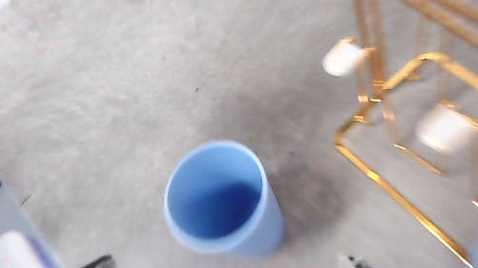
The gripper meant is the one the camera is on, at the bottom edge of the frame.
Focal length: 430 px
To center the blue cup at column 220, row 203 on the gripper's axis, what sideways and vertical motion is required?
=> Left: 1 cm, down: 9 cm.
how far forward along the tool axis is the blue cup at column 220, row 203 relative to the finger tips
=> Approximately 25 cm.
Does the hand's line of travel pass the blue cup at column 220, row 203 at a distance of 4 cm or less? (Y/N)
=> N
